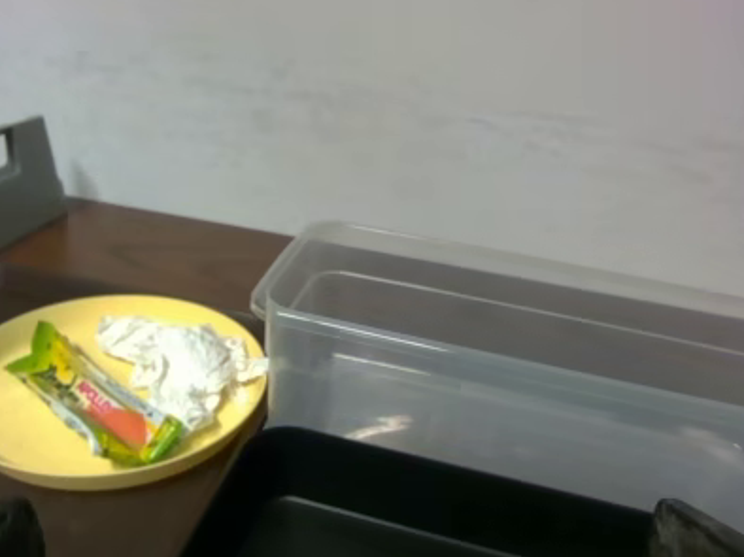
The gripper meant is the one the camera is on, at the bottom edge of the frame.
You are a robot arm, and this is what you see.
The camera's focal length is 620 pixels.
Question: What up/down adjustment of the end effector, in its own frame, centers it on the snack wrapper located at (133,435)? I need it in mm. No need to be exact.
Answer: Down: 124 millimeters.

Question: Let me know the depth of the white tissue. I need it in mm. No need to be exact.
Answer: 384 millimeters.

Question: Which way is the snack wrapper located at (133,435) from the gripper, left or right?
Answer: Left.

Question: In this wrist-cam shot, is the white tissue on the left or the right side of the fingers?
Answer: Left.

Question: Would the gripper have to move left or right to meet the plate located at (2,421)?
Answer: Left.

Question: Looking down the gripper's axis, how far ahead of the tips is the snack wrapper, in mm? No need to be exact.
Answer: 212 millimeters.

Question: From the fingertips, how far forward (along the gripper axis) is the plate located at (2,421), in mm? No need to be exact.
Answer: 221 millimeters.

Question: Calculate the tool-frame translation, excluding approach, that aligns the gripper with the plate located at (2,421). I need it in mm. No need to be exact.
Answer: Left: 191 millimeters, then down: 122 millimeters.

